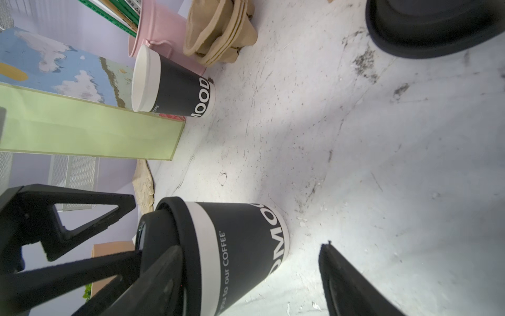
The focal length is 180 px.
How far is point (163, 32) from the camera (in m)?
0.275
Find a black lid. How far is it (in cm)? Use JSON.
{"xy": [414, 29], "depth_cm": 11.0}
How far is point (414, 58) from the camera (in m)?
0.121
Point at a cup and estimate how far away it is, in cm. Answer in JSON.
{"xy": [169, 90], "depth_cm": 24.7}
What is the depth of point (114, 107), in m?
0.304
